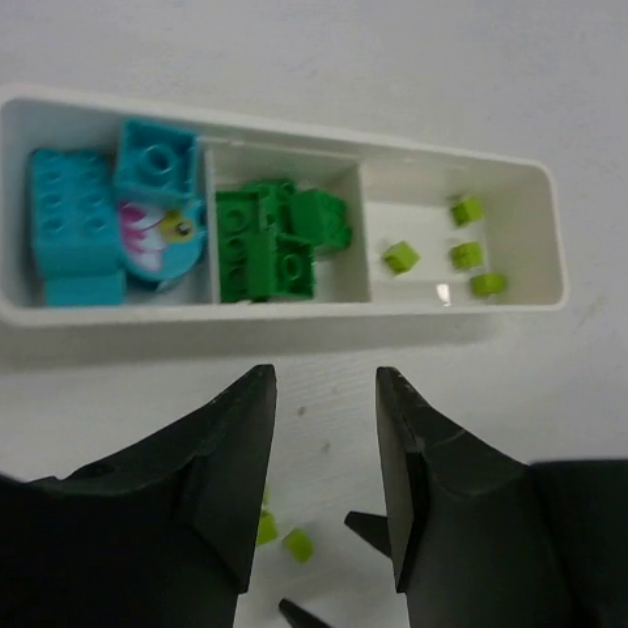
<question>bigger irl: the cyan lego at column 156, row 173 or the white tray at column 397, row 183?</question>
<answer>white tray</answer>
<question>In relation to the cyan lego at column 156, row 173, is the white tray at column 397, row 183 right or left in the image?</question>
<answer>right</answer>
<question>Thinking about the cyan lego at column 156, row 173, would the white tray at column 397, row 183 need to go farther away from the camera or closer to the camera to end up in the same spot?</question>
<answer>closer</answer>
